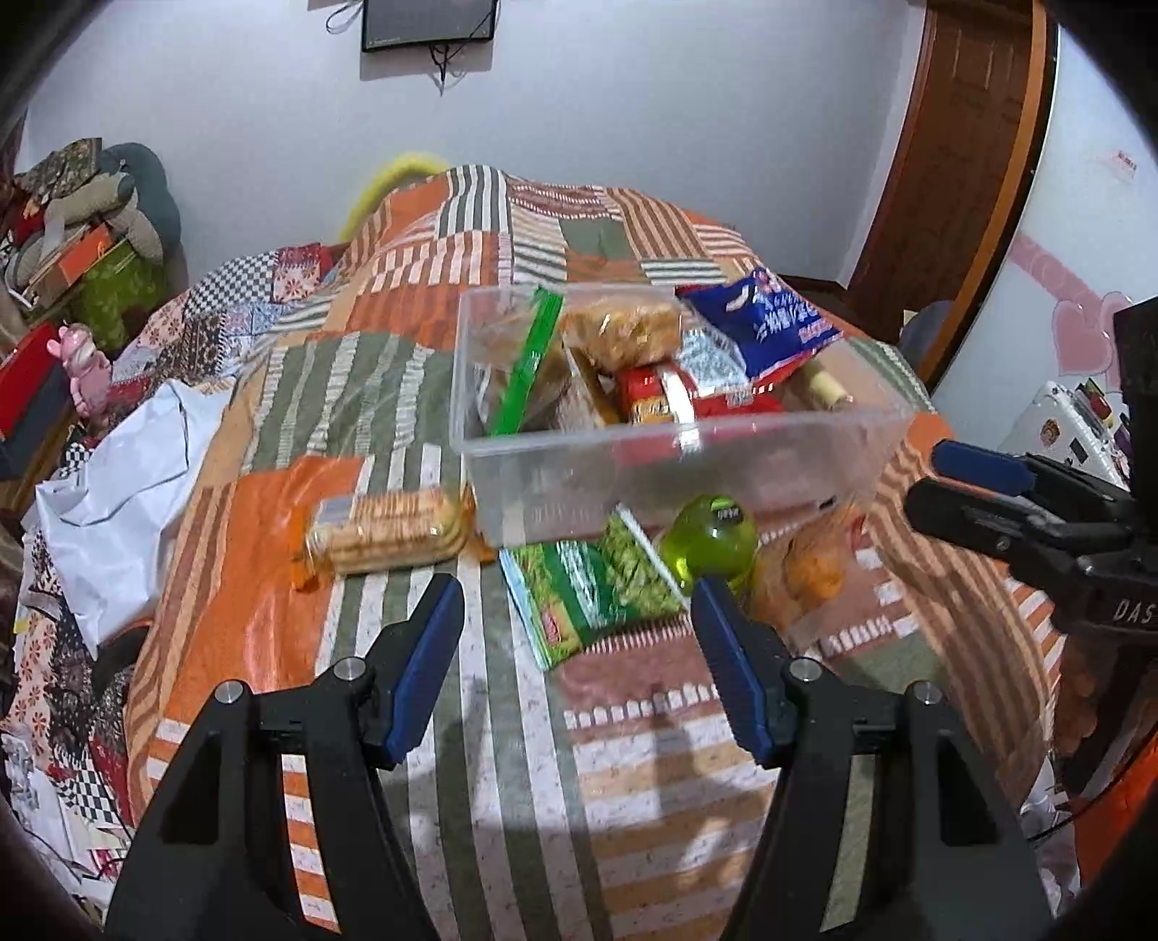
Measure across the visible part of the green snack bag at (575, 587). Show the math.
Actual size ≈ 6.6 cm
Opposite edges: (519, 612), (655, 554)
Apparent size = √((655 - 519)² + (612 - 554)²) = 148 px
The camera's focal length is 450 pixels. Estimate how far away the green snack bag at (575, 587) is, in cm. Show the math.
Depth = focal length · actual size / apparent size = 450 · 6.6 / 148 = 20.1 cm
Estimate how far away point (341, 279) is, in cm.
54.5
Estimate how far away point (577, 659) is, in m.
0.177
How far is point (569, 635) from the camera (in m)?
0.176
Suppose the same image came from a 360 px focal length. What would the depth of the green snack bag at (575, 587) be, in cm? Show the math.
Depth = focal length · actual size / apparent size = 360 · 6.6 / 148 = 16.1 cm
